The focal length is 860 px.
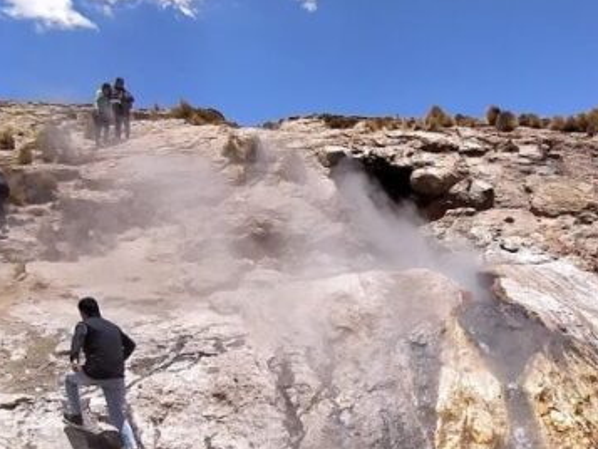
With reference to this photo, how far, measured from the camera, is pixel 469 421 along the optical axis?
8.23 m

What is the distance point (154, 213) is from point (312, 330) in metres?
5.09

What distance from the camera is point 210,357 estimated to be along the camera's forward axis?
29.5ft

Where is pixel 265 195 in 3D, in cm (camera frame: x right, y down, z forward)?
(-51, -46, 1419)

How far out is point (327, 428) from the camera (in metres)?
8.29

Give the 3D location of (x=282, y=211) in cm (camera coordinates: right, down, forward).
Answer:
(-23, -19, 1368)

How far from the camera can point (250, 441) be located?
7.92 meters

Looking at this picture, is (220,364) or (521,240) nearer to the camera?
(220,364)

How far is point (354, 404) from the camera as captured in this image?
28.2ft

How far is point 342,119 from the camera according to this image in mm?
17853

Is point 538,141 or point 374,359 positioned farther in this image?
point 538,141

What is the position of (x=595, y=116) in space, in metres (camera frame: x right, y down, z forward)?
(6.44, -2.37, 18.12)

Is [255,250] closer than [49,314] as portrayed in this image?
No

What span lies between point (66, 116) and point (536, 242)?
10.6m

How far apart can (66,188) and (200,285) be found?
462cm

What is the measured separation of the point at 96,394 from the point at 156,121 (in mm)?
11094

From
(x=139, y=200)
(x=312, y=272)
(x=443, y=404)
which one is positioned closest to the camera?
(x=443, y=404)

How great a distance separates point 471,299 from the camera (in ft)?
33.1

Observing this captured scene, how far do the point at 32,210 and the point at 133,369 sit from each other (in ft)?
20.3

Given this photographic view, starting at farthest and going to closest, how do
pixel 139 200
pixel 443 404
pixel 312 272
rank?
pixel 139 200
pixel 312 272
pixel 443 404

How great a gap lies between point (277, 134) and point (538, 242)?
19.1ft

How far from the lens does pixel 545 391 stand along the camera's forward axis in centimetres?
851

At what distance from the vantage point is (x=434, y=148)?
52.0 feet
